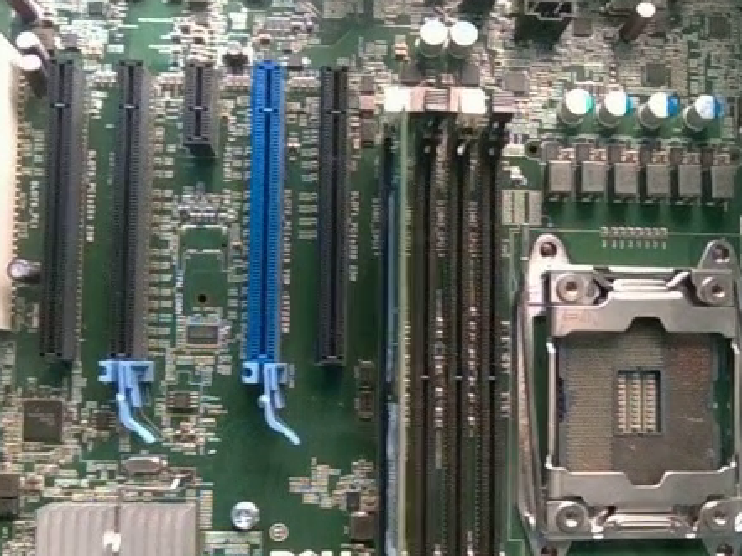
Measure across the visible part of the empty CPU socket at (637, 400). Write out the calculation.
True size ≈ 8.5 cm
Opposite edges: (636, 266), (639, 540)
Size in the image = √((639 − 636)² + (540 − 266)²) = 274 px
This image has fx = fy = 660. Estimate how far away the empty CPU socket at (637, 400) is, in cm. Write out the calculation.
Depth = focal length × true size / size in the image = 660 × 8.5 / 274 = 20.5 cm
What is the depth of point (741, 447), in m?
0.21
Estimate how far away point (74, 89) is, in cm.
19.8
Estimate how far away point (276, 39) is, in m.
0.21
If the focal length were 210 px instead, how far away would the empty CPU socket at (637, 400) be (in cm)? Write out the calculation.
Depth = focal length × true size / size in the image = 210 × 8.5 / 274 = 6.5 cm
